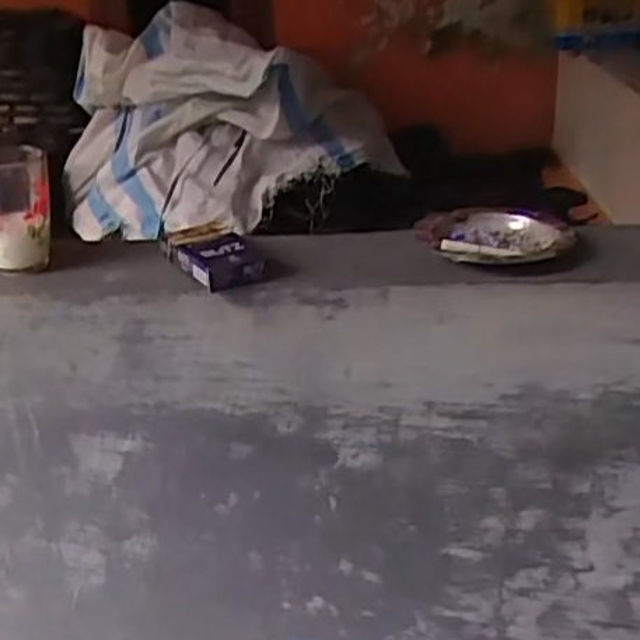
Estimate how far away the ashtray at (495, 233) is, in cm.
62.7
